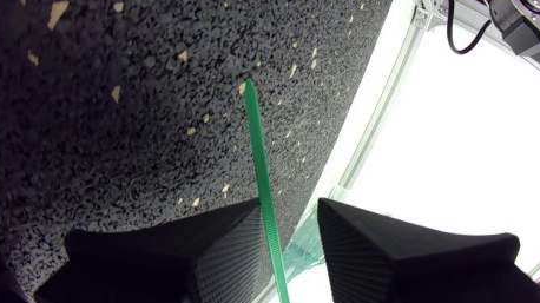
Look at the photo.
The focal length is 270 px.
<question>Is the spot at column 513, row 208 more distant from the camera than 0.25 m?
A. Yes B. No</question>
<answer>A. Yes</answer>
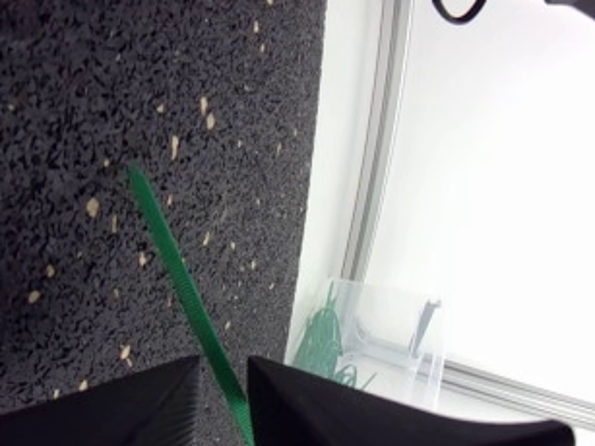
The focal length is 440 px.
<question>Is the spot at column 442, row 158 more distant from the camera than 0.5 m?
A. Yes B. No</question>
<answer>A. Yes</answer>
